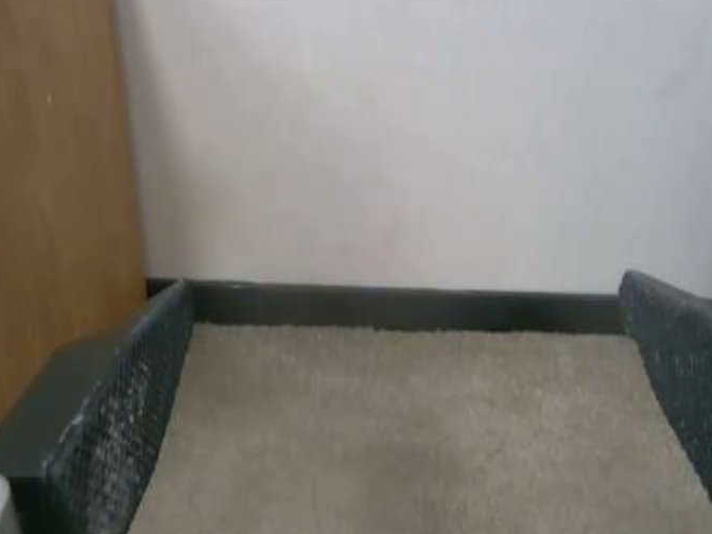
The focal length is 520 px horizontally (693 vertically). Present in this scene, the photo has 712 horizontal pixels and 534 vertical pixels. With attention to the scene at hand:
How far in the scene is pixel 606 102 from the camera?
65.6 centimetres

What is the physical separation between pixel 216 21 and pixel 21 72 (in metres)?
0.23

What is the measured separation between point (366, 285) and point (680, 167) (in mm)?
453

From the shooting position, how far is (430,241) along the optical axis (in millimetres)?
735

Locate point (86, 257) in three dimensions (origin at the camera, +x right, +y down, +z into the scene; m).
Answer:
(-0.316, -0.008, 0.606)

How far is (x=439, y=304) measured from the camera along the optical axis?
0.79m

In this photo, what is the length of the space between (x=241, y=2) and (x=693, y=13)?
0.54m

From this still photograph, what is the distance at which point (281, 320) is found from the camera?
0.80 m

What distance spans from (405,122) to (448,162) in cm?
7.1

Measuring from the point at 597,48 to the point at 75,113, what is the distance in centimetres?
60.4

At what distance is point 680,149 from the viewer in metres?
0.68

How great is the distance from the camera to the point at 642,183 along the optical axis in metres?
0.70

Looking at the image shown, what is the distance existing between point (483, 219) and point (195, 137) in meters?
0.40

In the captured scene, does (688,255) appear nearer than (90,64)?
No

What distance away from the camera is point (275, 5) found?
61.9cm

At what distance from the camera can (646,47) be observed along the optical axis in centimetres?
63.1

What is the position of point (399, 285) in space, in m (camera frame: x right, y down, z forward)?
(0.064, 0.021, 0.767)

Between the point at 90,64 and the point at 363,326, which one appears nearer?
the point at 90,64

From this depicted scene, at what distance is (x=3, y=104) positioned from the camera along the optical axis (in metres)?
0.44

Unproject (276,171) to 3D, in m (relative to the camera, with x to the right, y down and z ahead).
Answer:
(-0.107, -0.096, 0.701)
